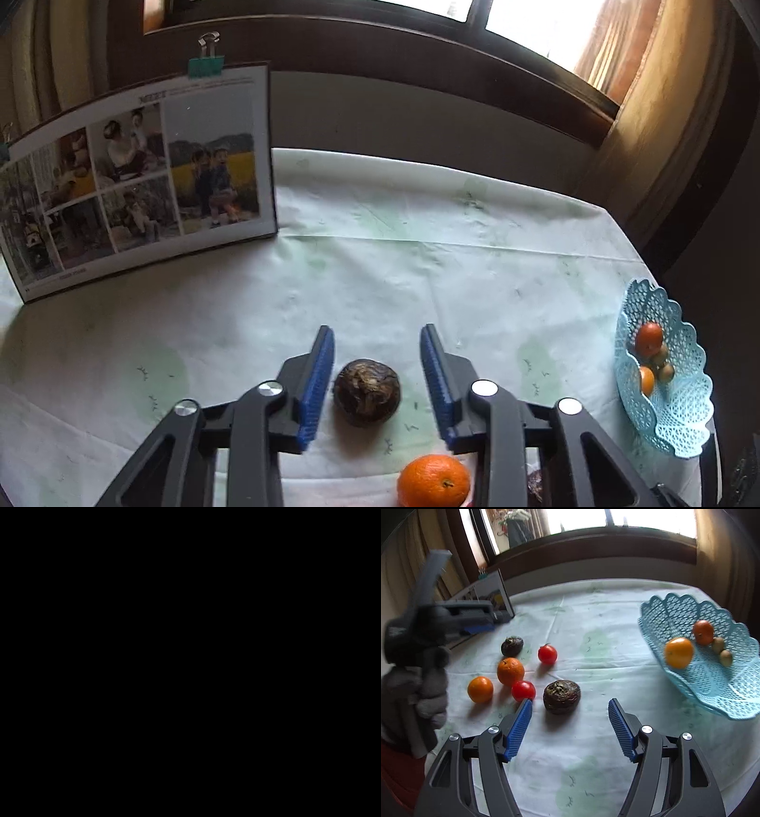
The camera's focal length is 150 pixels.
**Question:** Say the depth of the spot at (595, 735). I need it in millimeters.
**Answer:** About 128 millimetres.

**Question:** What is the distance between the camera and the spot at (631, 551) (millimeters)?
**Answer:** About 466 millimetres.

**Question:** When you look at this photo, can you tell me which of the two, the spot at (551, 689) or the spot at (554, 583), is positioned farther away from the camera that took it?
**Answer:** The spot at (554, 583).

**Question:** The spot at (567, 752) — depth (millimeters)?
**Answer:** About 122 millimetres.

